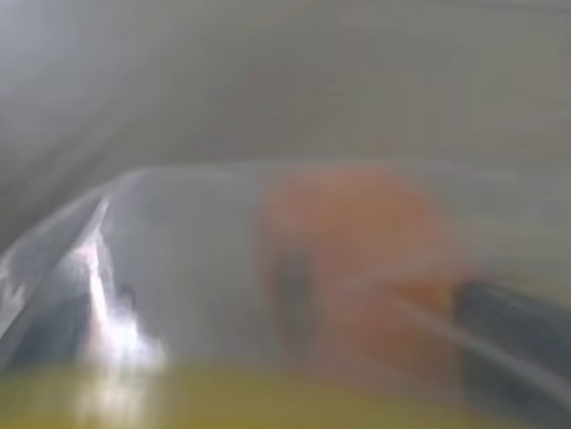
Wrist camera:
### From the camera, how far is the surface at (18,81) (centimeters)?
Roughly 32.5 cm.

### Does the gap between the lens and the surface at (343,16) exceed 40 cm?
No.

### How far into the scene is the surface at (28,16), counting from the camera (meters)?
Roughly 0.394 m.

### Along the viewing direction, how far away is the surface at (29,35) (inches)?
Roughly 14.5 in.

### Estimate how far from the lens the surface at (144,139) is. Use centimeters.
Roughly 23.7 cm.

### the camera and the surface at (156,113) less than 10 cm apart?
No.

